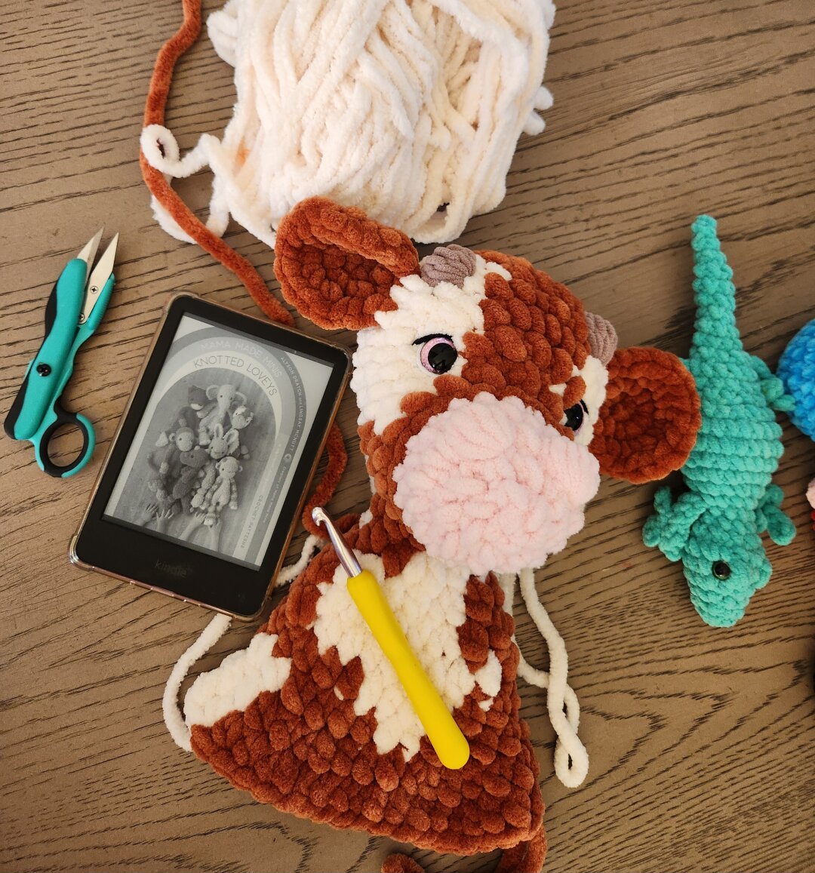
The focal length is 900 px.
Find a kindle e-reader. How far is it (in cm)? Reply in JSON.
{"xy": [214, 459], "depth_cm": 51.4}
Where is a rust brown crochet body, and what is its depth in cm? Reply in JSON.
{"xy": [347, 759], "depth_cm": 47.3}
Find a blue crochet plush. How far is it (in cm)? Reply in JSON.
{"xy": [724, 456], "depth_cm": 51.6}
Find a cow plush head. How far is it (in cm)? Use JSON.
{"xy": [481, 387], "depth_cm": 42.9}
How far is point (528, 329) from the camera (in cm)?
44.8
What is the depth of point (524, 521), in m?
0.409
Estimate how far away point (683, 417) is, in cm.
49.7
